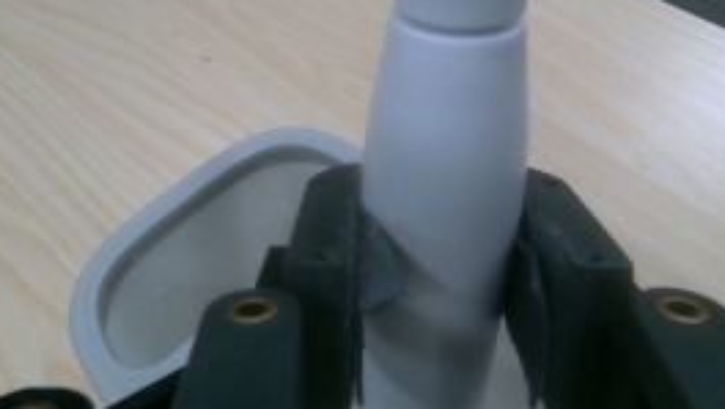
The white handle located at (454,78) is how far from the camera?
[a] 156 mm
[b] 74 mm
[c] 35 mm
[b]
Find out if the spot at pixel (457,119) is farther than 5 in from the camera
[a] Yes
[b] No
[b]
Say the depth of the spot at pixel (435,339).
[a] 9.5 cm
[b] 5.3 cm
[a]
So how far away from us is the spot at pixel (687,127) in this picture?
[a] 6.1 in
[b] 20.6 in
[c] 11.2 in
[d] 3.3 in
[c]
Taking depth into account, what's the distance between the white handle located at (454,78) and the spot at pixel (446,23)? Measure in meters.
0.007 m.
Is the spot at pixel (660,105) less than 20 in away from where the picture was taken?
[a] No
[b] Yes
[b]
